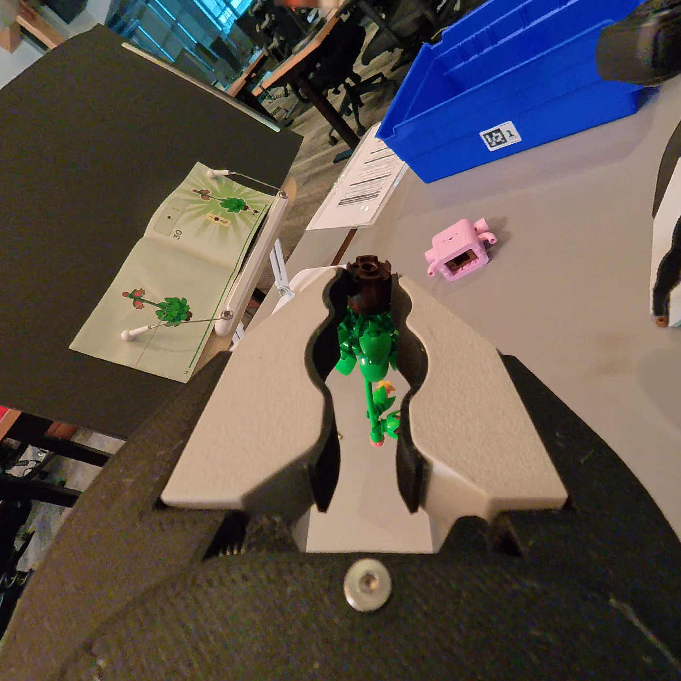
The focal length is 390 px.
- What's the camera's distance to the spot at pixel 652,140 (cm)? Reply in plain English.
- Around 32.5 cm.
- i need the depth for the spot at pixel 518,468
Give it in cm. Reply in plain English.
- It's about 6.8 cm away.
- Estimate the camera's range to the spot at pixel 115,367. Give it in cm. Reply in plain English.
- Close to 37.9 cm.
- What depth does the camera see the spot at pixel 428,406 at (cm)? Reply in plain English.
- Roughly 8.1 cm.
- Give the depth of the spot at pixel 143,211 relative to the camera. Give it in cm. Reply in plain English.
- I'd estimate 43.8 cm.
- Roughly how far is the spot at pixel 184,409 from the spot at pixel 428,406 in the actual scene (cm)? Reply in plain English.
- It comes to 5.0 cm.
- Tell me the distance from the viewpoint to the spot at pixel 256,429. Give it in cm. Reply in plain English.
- The spot at pixel 256,429 sits about 7.9 cm away.
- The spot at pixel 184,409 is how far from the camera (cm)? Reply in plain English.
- Depth: 8.4 cm.
